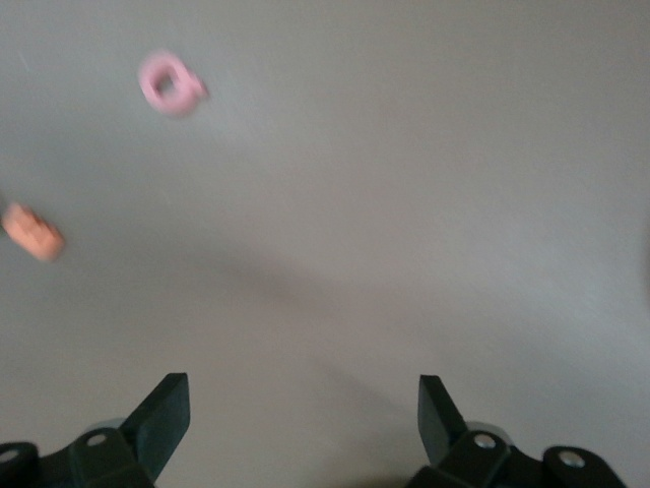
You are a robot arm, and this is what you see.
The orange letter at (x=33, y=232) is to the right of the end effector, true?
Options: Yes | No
No
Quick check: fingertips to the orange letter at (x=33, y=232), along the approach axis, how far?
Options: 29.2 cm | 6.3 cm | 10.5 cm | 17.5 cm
10.5 cm
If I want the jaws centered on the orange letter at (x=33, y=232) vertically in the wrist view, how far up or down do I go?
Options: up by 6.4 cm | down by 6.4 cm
up by 6.4 cm
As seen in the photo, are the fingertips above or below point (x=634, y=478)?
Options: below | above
above
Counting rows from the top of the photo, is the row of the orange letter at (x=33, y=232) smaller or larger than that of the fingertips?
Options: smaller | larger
smaller
